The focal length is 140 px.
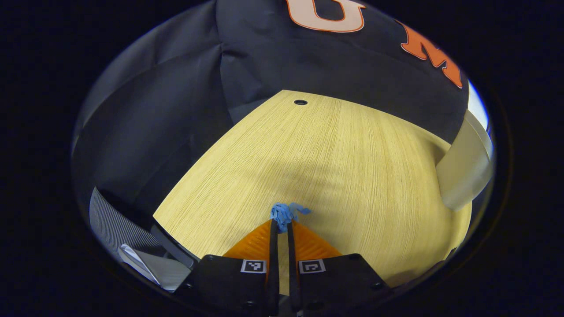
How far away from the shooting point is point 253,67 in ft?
1.257

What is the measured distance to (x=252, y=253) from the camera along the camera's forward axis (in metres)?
0.079

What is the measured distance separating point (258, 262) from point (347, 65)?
0.520 m

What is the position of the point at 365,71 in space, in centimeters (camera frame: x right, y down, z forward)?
(26.3, -32.2, 29.4)

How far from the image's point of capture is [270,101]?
0.410 m

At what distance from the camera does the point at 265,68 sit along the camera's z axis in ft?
1.253

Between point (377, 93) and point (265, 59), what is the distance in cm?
39.5

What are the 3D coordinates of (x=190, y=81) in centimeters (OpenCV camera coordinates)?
(-31.8, -31.5, 33.2)

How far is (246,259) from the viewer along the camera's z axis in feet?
0.238

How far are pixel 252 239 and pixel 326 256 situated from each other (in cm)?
6.1

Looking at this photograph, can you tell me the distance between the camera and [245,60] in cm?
36.2

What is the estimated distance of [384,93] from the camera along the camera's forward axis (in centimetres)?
32.7

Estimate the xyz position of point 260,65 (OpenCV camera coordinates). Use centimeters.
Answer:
(-7.4, -37.3, 37.3)

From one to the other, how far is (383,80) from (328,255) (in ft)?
1.722

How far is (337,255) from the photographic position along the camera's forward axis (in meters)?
0.077

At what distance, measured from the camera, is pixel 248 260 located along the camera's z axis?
2.67 inches
